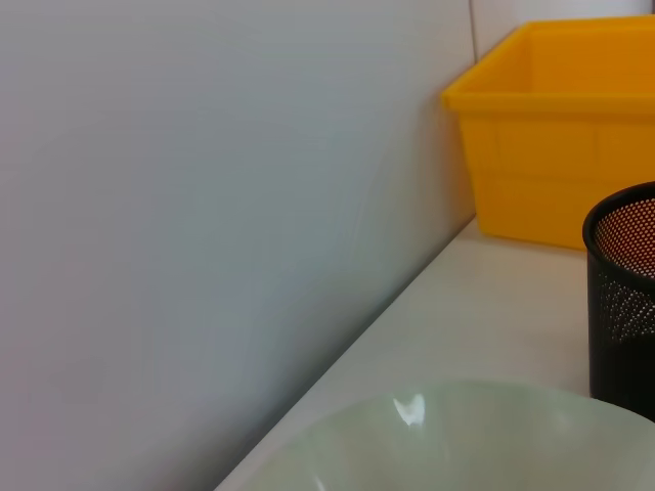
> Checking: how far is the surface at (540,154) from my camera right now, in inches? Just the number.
15.7
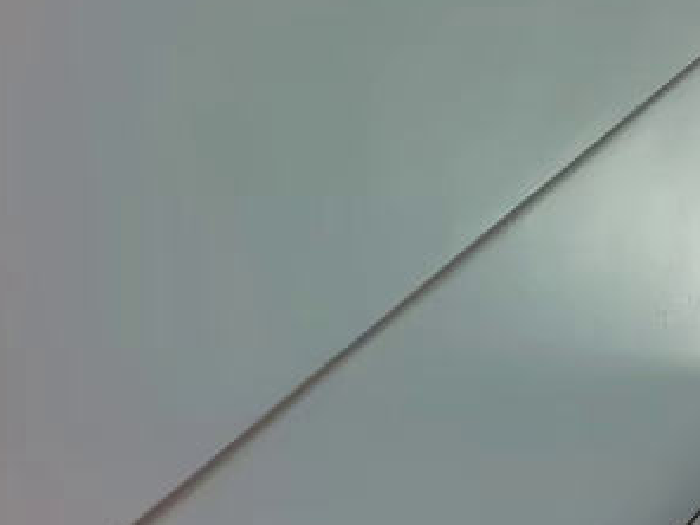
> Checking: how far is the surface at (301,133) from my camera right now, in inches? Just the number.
21.9
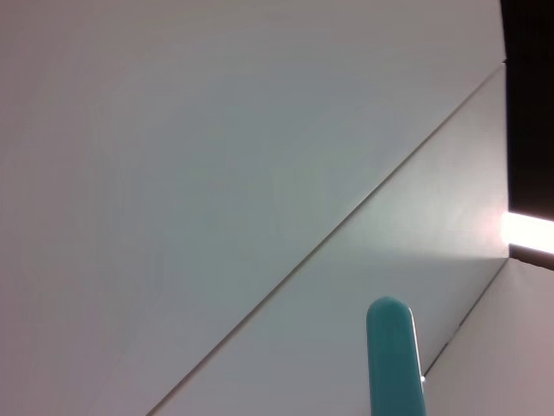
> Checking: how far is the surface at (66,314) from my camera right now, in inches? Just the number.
17.5
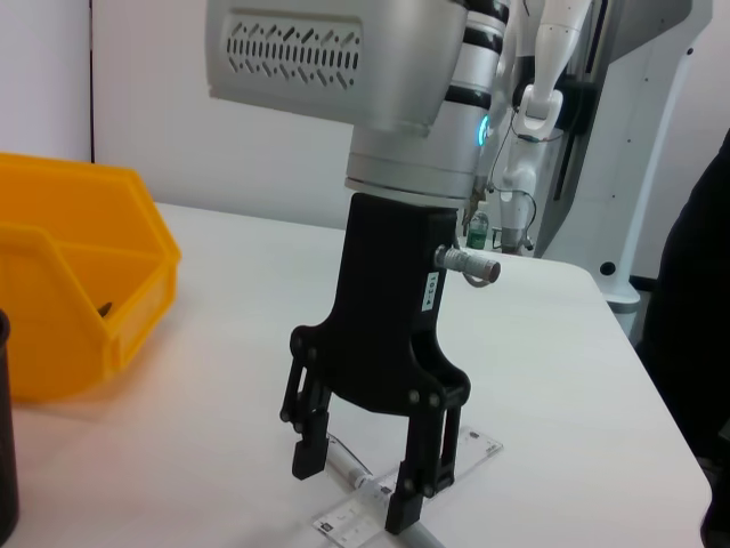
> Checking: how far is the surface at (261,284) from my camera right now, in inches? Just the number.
25.1
